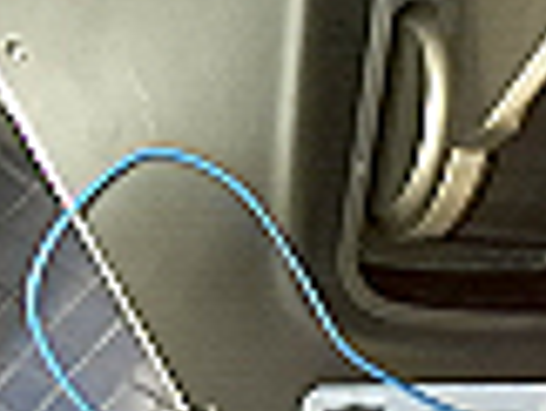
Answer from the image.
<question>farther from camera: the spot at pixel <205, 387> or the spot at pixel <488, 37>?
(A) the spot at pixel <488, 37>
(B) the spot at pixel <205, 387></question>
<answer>B</answer>
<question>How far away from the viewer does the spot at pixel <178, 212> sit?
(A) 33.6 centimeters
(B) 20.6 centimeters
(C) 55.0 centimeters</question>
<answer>A</answer>
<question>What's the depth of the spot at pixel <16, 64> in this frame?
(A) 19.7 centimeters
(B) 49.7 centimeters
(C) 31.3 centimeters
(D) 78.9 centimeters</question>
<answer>C</answer>
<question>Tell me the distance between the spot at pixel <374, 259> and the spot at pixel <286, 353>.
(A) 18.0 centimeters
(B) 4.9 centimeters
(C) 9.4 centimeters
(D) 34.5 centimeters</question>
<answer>C</answer>
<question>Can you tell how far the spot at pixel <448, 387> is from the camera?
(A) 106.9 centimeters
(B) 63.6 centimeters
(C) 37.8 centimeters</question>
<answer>C</answer>
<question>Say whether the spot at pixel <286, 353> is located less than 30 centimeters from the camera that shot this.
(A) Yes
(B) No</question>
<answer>B</answer>
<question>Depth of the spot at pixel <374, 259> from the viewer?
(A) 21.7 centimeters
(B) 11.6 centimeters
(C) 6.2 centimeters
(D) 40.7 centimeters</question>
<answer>D</answer>
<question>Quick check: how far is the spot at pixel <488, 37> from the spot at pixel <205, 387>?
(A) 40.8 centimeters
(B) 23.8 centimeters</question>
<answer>B</answer>
